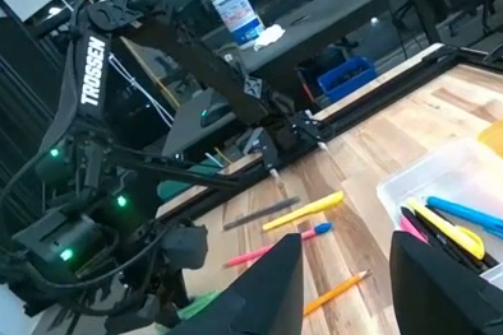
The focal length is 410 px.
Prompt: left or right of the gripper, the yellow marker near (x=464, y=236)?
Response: Right, no doubt.

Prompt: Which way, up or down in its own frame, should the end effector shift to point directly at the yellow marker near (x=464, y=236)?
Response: You'd move down.

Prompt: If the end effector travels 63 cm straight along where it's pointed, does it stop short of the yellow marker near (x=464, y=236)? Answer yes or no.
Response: No

